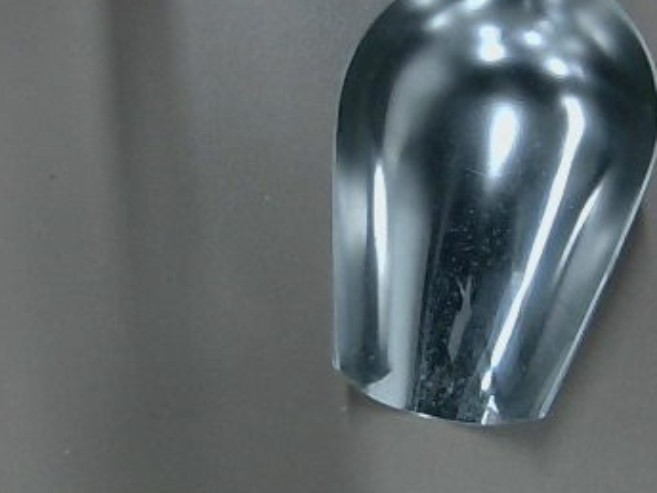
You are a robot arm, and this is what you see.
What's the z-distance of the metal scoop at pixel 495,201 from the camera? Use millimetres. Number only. 278
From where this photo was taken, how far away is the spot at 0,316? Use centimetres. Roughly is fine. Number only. 32
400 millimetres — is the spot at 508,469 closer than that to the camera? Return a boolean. true
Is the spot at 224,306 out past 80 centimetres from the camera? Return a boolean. false
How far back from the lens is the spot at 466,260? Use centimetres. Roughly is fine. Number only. 28
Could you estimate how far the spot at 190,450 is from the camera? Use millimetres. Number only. 310
